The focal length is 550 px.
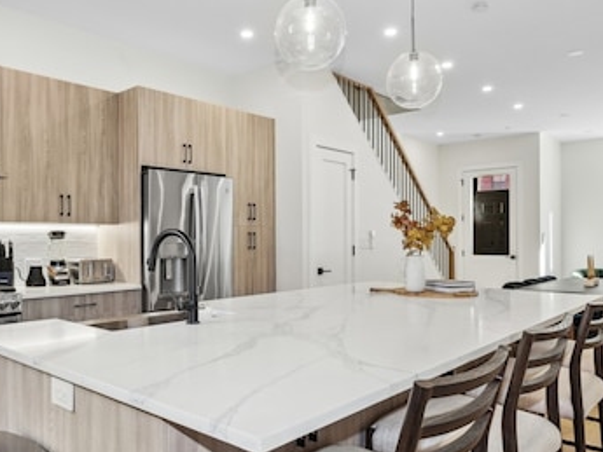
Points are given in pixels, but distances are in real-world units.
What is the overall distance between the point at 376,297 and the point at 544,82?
425 centimetres

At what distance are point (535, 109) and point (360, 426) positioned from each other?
652 centimetres

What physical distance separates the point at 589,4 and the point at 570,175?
20.4 feet

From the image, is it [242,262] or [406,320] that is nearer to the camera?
[406,320]

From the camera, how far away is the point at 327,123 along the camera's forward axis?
217 inches

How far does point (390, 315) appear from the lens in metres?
2.45

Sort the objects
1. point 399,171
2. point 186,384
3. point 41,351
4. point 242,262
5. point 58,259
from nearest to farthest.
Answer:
point 186,384
point 41,351
point 58,259
point 242,262
point 399,171

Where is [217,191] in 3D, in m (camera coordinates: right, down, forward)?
(-0.72, -0.29, 4.63)

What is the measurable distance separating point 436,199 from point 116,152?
711 centimetres

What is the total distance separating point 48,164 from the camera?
3.79m

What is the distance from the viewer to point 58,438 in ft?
4.75

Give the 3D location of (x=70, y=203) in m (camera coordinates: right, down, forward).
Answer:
(-1.71, -0.17, 3.93)

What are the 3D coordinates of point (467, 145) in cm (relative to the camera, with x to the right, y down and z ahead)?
(283, -138, 983)

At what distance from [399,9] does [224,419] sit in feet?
12.5

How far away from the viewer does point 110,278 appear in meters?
4.25

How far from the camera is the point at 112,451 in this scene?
1.28 metres

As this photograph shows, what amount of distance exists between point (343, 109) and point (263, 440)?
201 inches

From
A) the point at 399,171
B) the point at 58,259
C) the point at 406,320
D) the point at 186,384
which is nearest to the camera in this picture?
the point at 186,384

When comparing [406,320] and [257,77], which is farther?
[257,77]

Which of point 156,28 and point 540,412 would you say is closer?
point 540,412

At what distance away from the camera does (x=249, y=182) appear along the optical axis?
5.04m

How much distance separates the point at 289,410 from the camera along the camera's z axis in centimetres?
108

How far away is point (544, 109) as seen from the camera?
744 centimetres
